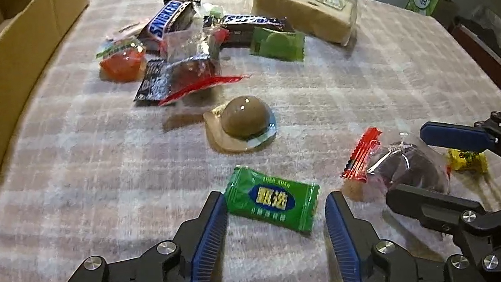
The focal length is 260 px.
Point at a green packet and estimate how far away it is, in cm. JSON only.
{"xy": [254, 194], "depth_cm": 12.8}
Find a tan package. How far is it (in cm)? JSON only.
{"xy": [319, 7], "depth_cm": 23.9}
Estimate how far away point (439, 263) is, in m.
0.068
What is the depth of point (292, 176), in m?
0.145
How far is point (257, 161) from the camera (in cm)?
14.6
